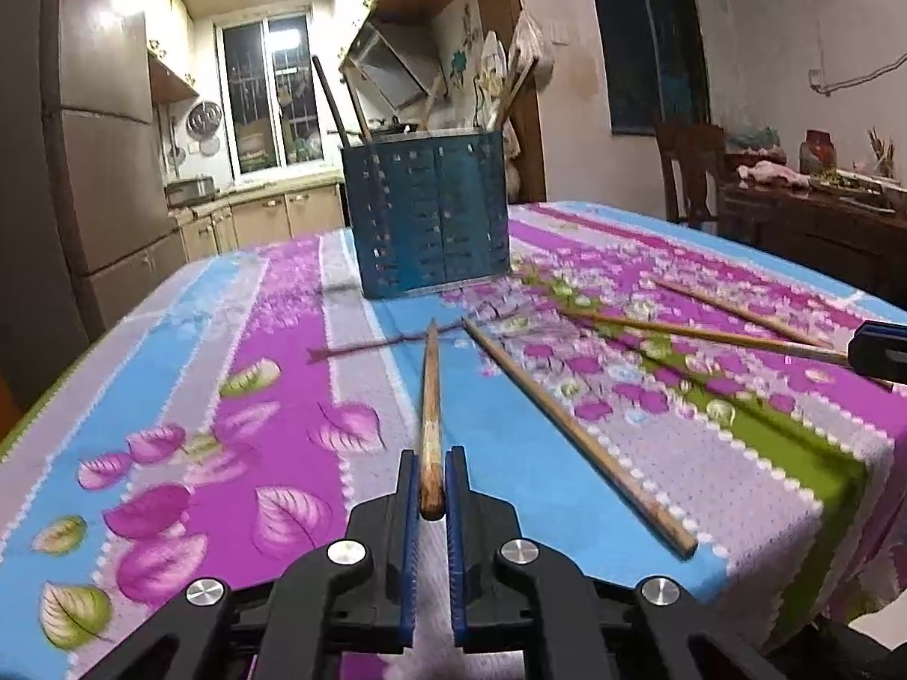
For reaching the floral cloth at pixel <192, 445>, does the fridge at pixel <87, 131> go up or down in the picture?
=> down
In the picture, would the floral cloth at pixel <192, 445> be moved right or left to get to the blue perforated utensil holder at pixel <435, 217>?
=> right
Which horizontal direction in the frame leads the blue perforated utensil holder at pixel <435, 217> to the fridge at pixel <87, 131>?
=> left
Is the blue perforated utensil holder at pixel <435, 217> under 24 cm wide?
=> yes
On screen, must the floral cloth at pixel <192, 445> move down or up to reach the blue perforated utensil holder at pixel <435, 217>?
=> up
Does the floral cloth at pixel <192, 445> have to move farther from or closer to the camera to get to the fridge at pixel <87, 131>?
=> farther
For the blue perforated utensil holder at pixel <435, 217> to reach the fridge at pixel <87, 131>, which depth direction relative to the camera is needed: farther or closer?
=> farther
